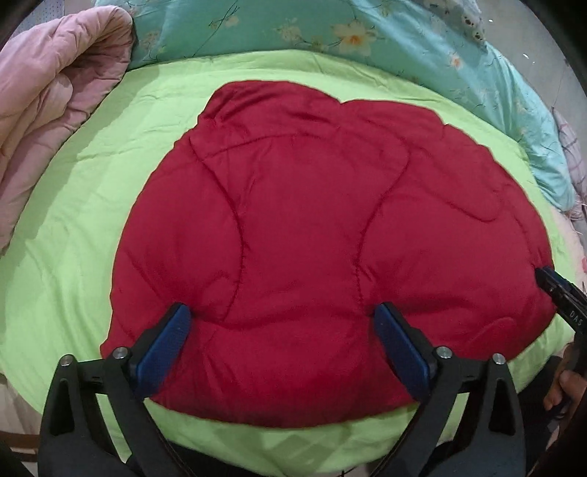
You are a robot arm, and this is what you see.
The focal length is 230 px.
| distance camera to the point at x=254, y=90 | 18 cm |
| farther object (the point at x=265, y=291 | the point at x=320, y=158) | the point at x=320, y=158 |
| d(the point at x=216, y=236, the point at x=265, y=291) | 4 cm |
| the point at x=320, y=158 → the point at x=177, y=180 length | 9 cm |
